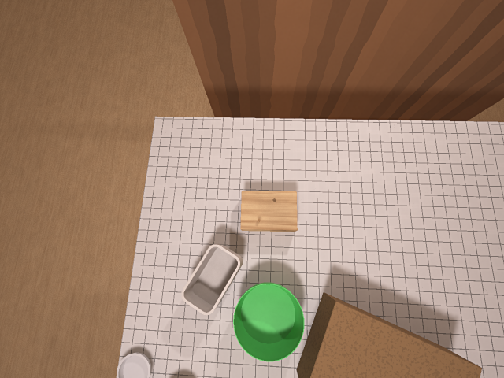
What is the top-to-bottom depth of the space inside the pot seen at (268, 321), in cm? 4.4
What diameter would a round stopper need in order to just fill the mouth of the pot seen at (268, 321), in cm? 10.0
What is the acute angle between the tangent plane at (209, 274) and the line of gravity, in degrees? 90
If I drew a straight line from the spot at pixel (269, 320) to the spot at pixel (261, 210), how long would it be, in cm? 17.4
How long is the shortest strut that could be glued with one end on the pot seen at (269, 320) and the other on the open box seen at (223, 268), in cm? 2.4
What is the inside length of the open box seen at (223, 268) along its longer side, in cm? 8.7
